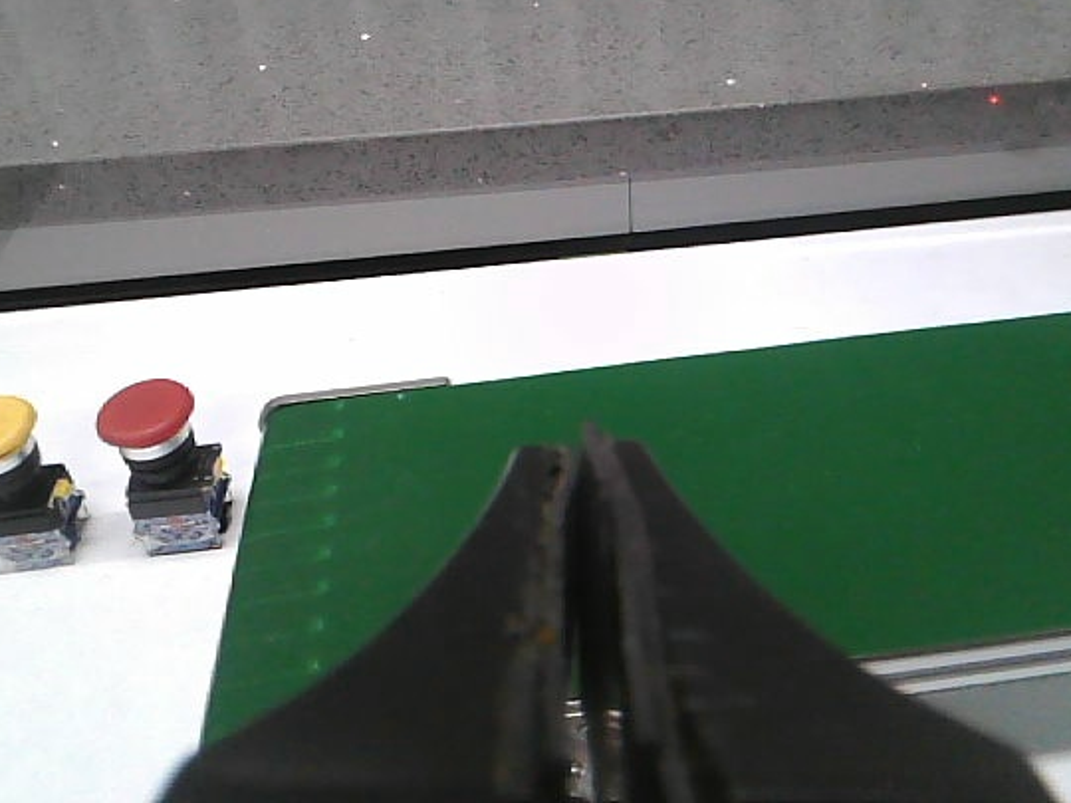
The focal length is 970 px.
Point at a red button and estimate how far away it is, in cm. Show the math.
Position in the image: (149, 411)
Edges: (100, 413), (191, 413)
Size in pixels = 191 − 100 = 91 px
True size ≈ 3.7 cm
Depth = focal length × true size / size in pixels = 970 × 3.7 / 91 = 39.4 cm
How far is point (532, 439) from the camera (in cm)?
38.8
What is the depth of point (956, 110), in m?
0.575
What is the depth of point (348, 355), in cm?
54.4
